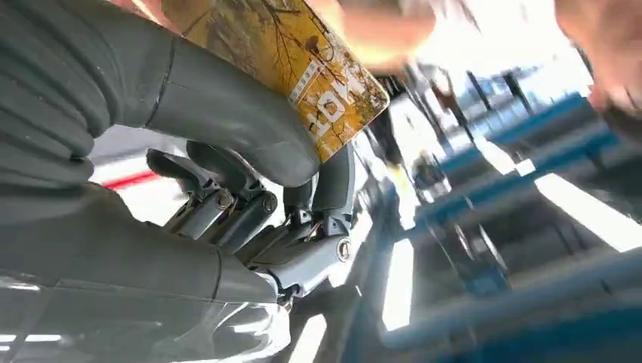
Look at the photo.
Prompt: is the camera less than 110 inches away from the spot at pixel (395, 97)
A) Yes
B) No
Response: A)

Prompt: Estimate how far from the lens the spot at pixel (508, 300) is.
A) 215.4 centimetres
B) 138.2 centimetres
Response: A)

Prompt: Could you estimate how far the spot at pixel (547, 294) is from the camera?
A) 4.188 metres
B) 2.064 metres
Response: B)

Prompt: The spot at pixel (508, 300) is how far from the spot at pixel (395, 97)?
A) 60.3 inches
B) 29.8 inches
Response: A)

